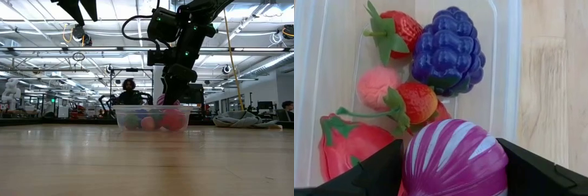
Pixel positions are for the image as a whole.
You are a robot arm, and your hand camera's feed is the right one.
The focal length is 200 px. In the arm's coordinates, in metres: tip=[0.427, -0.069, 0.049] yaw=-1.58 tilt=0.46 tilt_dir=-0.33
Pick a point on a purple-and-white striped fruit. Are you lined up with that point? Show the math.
Purple-and-white striped fruit: pixel (454, 167)
Spot straight below the gripper: (448, 147)
Offset right in the image ≈ -0.006 m (measured in the arm's xy plane; from this camera angle, the point appears right of the landing spot)
Offset up in the image ≈ -0.005 m
Image right, in the arm's axes = (cos(yaw), sin(yaw)) = (cos(-1.58), sin(-1.58)) = (-0.009, -1.000)
Image up, in the arm's axes = (-sin(yaw), cos(yaw)) = (1.000, -0.009)
Move = offset right × image right + offset up × image up = -0.006 × (-0.009, -1.000) + (-0.005) × (1.000, -0.009) = (-0.005, 0.006) m
Goal = tip + move = (0.427, -0.069) + (-0.005, 0.006) = (0.422, -0.063) m
Length of the move = √((-0.005)² + 0.006²) = 0.008 m
Lined up (within 0.02 m)? 0.008 < 0.02, so yes
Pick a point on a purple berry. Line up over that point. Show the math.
Purple berry: pixel (446, 53)
Spot straight below the gripper: (448, 147)
Offset right in the image ≈ 0.000 m
Offset up in the image ≈ 0.054 m
Image right, in the arm's axes = (cos(yaw), sin(yaw)) = (cos(-1.58), sin(-1.58)) = (-0.009, -1.000)
Image up, in the arm's axes = (-sin(yaw), cos(yaw)) = (1.000, -0.009)
Move = offset right × image right + offset up × image up = 0.000 × (-0.009, -1.000) + 0.054 × (1.000, -0.009) = (0.054, 0.000) m
Goal = tip + move = (0.427, -0.069) + (0.054, 0.000) = (0.481, -0.069) m
Length of the move = √(0.054² + 0.000²) = 0.054 m
Lined up before moving (within 0.02 m)? 0.054 ≥ 0.02, so no
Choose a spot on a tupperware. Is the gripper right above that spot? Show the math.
Tupperware: pixel (303, 93)
Spot straight below the gripper: (448, 147)
Offset right in the image ≈ -0.096 m
Offset up in the image ≈ 0.036 m
Image right, in the arm's axes = (cos(yaw), sin(yaw)) = (cos(-1.58), sin(-1.58)) = (-0.009, -1.000)
Image up, in the arm's axes = (-sin(yaw), cos(yaw)) = (1.000, -0.009)
Move = offset right × image right + offset up × image up = -0.096 × (-0.009, -1.000) + 0.036 × (1.000, -0.009) = (0.037, 0.096) m
Goal = tip + move = (0.427, -0.069) + (0.037, 0.096) = (0.464, 0.027) m
Length of the move = √(0.037² + 0.096²) = 0.103 m
Lined up (within 0.02 m)? 0.103 ≥ 0.02, so no
